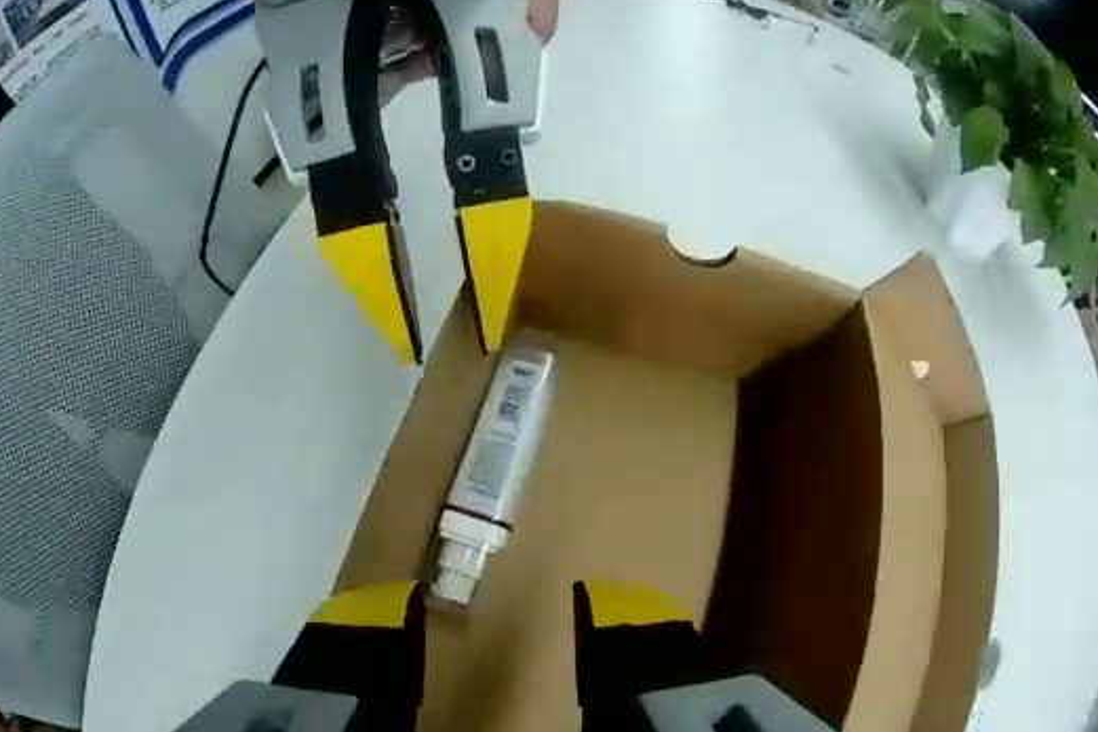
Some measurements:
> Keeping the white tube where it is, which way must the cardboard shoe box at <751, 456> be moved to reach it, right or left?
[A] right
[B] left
[B] left
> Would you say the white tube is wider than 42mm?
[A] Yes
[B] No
[B] No
